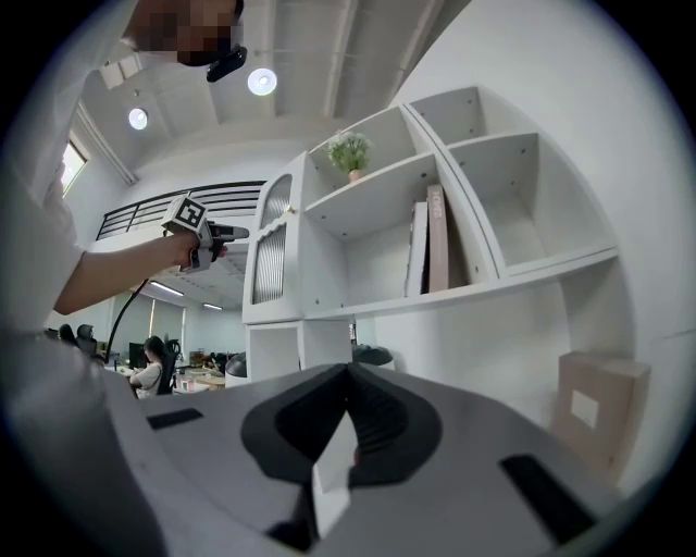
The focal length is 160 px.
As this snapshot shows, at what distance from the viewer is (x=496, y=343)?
1.733ft

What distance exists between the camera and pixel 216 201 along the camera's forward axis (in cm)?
213.1

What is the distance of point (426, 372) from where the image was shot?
96.5 cm

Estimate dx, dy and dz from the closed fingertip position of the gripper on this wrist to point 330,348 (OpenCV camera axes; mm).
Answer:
(-46, 137, 334)

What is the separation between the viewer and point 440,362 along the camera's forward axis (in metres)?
0.852

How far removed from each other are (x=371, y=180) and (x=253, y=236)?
488 millimetres

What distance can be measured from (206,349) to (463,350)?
290.48 inches

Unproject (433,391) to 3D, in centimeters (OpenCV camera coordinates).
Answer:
(4.0, 5.3, 6.5)

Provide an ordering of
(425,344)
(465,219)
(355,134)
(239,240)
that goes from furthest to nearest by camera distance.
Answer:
(239,240)
(425,344)
(355,134)
(465,219)

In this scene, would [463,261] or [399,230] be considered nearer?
[463,261]

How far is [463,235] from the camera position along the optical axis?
0.967 feet

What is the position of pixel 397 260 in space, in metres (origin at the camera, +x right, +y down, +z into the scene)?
(0.164, -0.070, 0.539)

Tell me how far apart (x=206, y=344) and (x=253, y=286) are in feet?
22.623

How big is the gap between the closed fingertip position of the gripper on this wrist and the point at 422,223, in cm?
35.4

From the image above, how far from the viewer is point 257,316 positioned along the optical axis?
459 mm

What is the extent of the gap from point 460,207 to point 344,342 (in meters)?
0.475

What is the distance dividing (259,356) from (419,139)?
853 millimetres

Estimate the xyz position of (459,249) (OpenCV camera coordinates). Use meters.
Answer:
(0.278, -0.079, 0.363)

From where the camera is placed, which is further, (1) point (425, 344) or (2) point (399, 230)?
(1) point (425, 344)

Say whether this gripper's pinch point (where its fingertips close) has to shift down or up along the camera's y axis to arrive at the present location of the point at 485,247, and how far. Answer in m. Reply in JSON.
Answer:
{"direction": "up", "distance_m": 0.107}

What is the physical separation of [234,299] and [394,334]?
532.7 centimetres

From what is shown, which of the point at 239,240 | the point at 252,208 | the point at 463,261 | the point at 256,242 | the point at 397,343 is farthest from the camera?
the point at 252,208

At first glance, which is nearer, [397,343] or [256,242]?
[256,242]

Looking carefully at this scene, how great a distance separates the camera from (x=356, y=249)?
62.9cm

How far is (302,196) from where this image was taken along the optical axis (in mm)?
478

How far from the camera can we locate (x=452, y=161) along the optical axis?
26.4 centimetres

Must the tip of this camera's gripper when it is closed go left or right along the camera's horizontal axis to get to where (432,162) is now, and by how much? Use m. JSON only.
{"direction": "right", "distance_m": 0.205}
